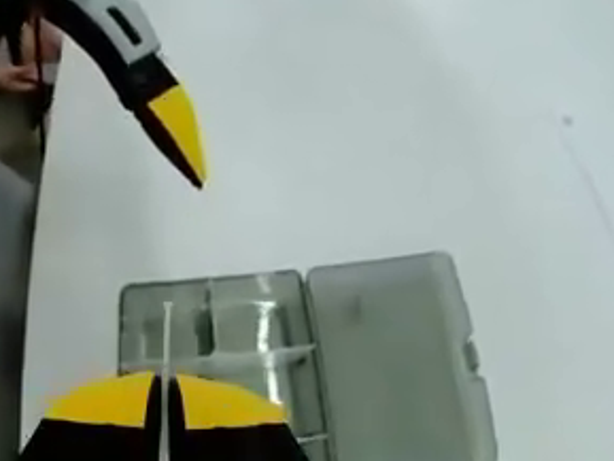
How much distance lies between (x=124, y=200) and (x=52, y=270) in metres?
0.082

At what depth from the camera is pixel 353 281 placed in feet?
1.003

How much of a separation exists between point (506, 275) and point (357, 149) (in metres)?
0.175

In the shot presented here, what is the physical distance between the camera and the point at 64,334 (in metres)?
0.277

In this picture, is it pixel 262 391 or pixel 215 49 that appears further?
pixel 215 49

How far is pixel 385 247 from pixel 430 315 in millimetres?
73

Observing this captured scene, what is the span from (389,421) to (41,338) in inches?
9.54

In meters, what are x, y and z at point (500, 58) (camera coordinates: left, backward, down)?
(-0.268, -0.525, -0.207)

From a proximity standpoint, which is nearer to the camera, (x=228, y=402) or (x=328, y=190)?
(x=228, y=402)

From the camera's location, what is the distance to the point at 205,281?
0.273m

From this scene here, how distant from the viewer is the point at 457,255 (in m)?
0.366

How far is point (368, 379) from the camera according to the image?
27.9 cm

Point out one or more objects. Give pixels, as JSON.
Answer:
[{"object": "box", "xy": [130, 360]}]

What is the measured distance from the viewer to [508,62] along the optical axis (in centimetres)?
52.3

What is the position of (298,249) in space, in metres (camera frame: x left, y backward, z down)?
(0.006, -0.344, 0.014)

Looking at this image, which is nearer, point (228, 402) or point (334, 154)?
point (228, 402)

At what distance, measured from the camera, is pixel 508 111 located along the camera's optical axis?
0.472 m

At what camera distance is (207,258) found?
1.074ft
